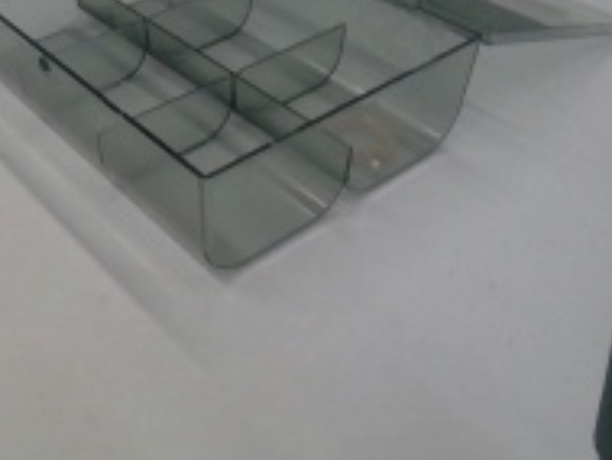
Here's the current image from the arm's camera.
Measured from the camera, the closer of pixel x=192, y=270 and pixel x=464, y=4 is pixel x=192, y=270.
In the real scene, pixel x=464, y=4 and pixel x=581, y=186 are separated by 133 millimeters, point to point.
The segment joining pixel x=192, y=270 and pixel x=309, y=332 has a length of 44 millimeters.
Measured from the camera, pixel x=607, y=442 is 94 millimeters away.
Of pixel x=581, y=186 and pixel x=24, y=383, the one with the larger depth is pixel x=581, y=186.
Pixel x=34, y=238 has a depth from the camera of 235 millimeters.
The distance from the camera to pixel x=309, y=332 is 216 millimeters.
